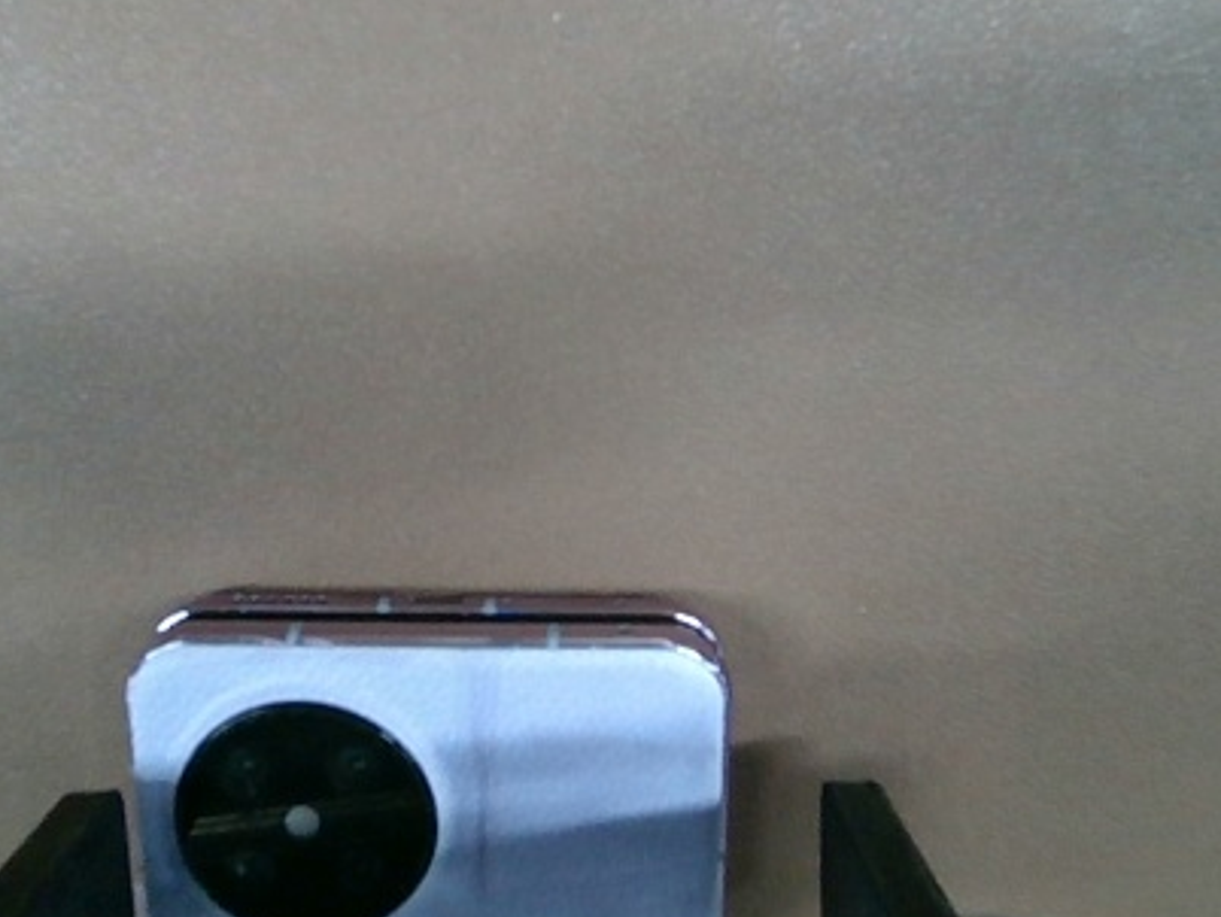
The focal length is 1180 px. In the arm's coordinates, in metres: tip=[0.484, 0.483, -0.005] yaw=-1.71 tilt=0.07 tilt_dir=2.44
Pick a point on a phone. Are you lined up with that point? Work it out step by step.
Phone: pixel (441, 863)
Where the gripper would land: (476, 805)
Gap right in the picture ≈ -0.002 m
Gap up in the picture ≈ 0.006 m (measured parallel to the ground, though from here the point appears below the landing spot)
Picture right, in the arm's axes = (cos(yaw), sin(yaw)) = (cos(-1.71), sin(-1.71)) = (-0.139, -0.990)
Picture up, in the arm's axes = (-sin(yaw), cos(yaw)) = (0.990, -0.139)
Move = gap right × picture right + gap up × picture up = -0.002 × (-0.139, -0.990) + 0.006 × (0.990, -0.139) = (0.006, 0.001) m
Target = tip + move = (0.484, 0.483) + (0.006, 0.001) = (0.490, 0.484) m
Length of the move = √(0.006² + 0.001²) = 0.006 m
Lined up (within 0.02 m)? 0.006 < 0.02, so yes
